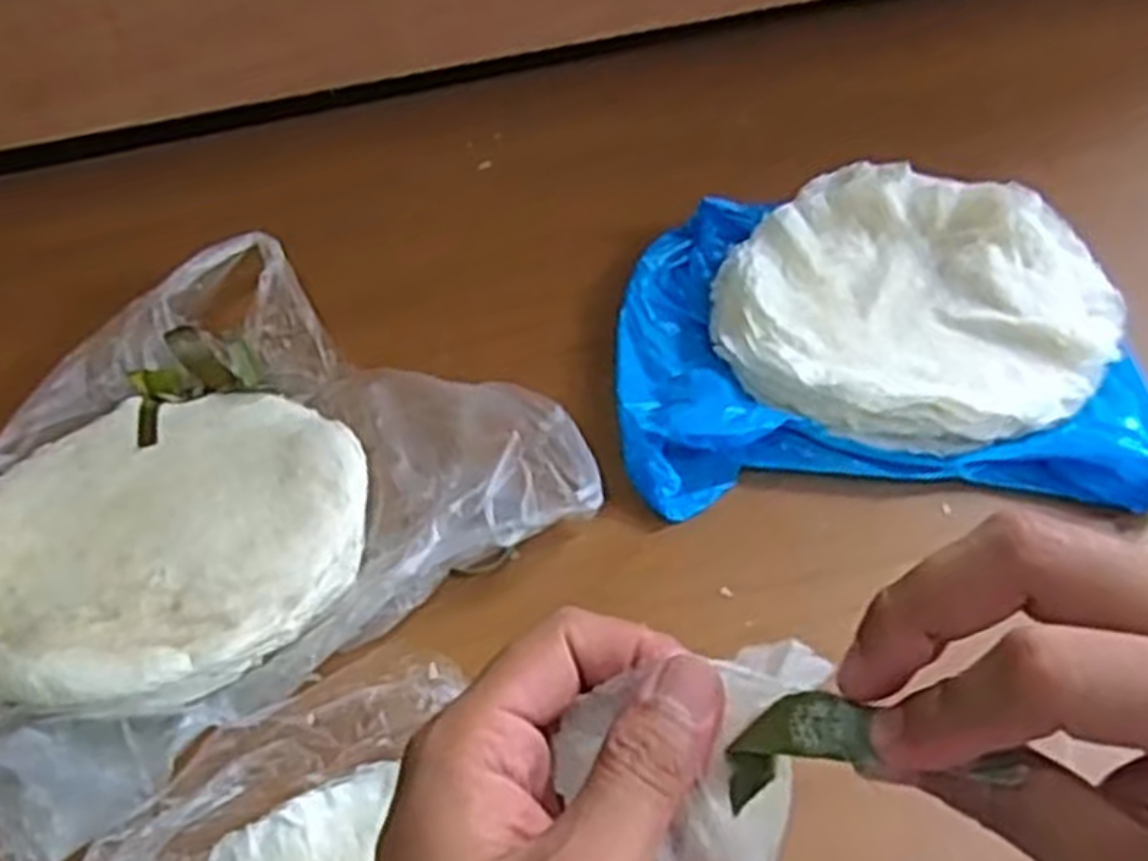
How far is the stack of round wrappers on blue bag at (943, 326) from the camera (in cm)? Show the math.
Edges: (710, 308), (1126, 308)
Real size ≈ 24.0 cm
Apparent size = 1126 − 710 = 416 px
Focal length ≈ 1130 px
Distance = focal length × real size / apparent size = 1130 × 24.0 / 416 = 65.2 cm
